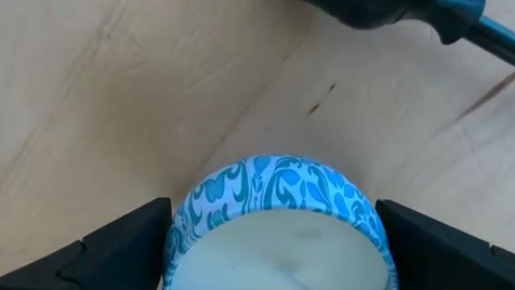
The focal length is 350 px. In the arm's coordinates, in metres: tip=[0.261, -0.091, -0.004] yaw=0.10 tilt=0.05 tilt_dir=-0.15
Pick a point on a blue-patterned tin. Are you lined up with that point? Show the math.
Blue-patterned tin: at (280, 252)
Spot straight below the gripper: (271, 213)
Gap right in the image ≈ 0.001 m
Gap up in the image ≈ -0.002 m
Image right, in the arm's axes = (cos(yaw), sin(yaw)) = (cos(0.10), sin(0.10)) = (0.995, 0.100)
Image up, in the arm's axes = (-sin(yaw), cos(yaw)) = (-0.100, 0.995)
Move = gap right * image right + gap up * image up = 0.001 * (0.995, 0.100) + (-0.002) * (-0.100, 0.995) = (0.001, -0.002) m
New position = tip + move = (0.261, -0.091) + (0.001, -0.002) = (0.262, -0.093) m
Distance to move = sqrt(0.001^2 + (-0.002)^2) = 0.002 m
Lined up (within 0.02 m)? 0.002 < 0.02, so yes
